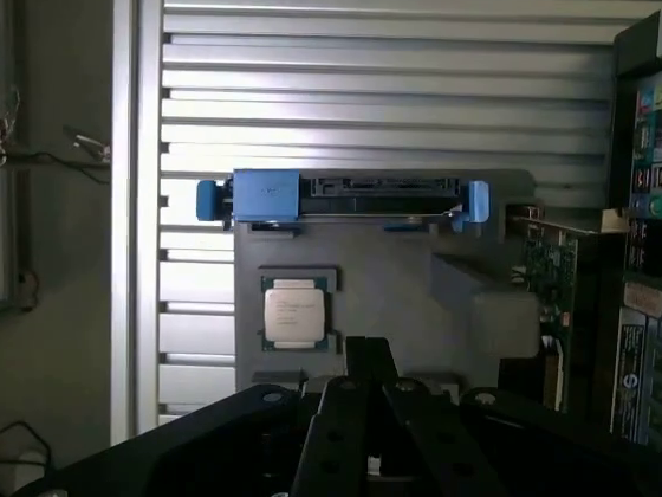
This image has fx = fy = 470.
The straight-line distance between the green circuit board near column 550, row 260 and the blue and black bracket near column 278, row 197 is 18.4 cm.
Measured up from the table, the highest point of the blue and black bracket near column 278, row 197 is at 16.7 cm.
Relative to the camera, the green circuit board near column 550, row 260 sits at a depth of 27.9 cm.
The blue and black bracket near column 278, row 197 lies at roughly 18.4 cm from the camera.
